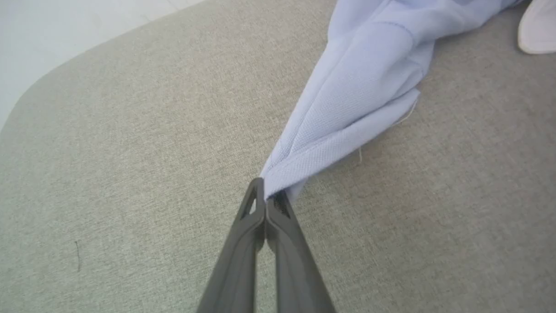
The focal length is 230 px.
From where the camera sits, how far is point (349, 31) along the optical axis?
0.154 meters

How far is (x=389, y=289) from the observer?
0.387ft

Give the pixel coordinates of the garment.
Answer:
[362, 93]

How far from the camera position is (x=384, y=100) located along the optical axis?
0.128 metres

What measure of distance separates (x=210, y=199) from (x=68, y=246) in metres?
0.113

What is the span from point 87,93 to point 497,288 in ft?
1.225

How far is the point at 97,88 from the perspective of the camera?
236 millimetres

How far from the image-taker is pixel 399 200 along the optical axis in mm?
132

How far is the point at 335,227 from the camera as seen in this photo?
132 mm

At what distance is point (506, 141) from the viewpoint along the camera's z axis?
0.136 m

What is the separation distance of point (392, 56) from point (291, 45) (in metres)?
0.095

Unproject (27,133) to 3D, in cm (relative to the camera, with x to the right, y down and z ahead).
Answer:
(-28.4, -2.6, 23.5)

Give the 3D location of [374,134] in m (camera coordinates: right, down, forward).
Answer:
(0.053, -0.012, 0.125)

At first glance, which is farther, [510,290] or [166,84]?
[166,84]

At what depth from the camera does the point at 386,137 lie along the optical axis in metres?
0.147

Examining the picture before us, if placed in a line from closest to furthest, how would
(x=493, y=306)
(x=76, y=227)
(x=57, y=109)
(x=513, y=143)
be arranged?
(x=493, y=306) → (x=513, y=143) → (x=76, y=227) → (x=57, y=109)

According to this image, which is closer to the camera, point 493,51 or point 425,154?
point 425,154

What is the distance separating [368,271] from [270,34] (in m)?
0.207
